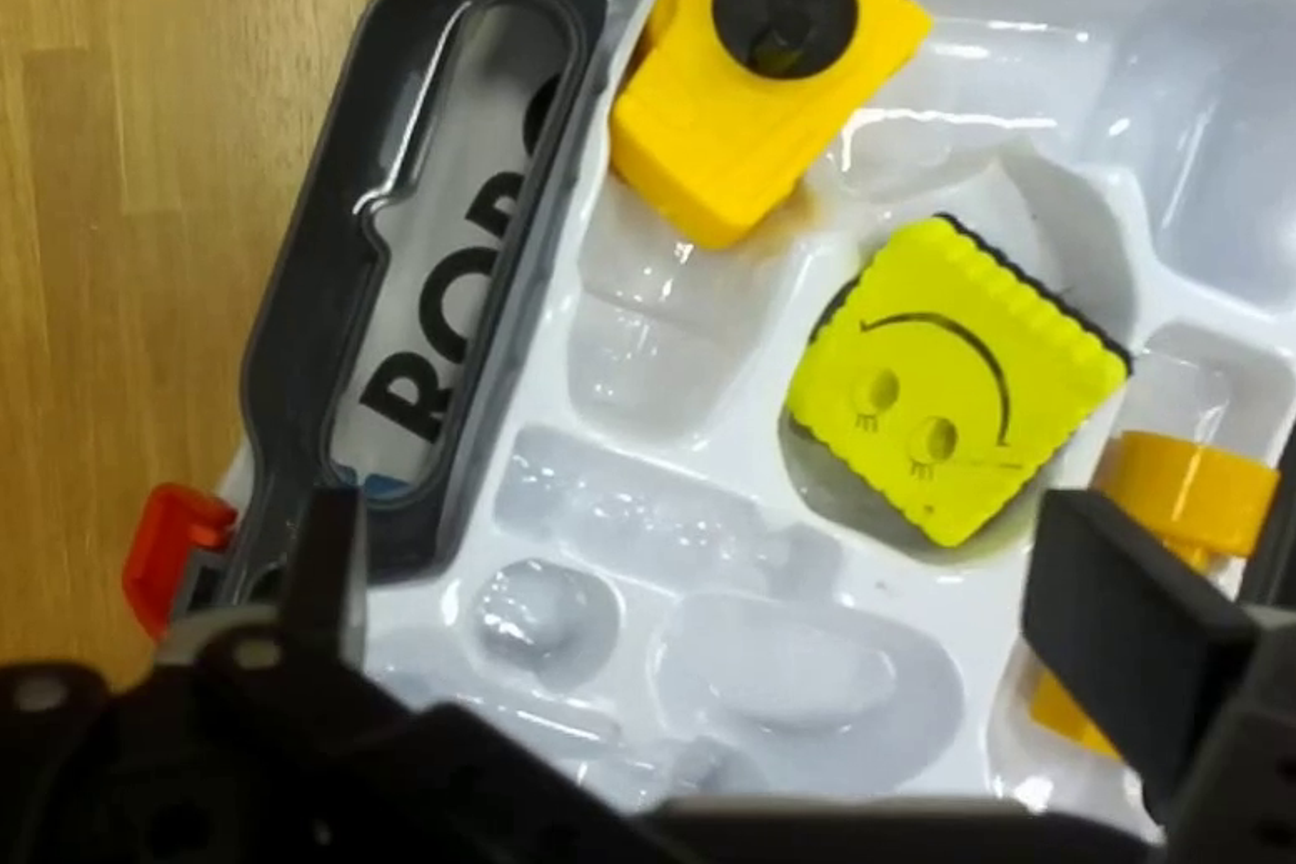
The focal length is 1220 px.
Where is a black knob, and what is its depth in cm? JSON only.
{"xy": [784, 10], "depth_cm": 25.0}
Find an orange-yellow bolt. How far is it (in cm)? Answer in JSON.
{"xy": [1190, 497], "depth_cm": 25.1}
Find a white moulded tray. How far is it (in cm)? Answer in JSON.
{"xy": [648, 371], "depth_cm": 25.8}
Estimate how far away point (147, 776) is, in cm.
11.0
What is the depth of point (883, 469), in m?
0.258
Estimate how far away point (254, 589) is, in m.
0.246
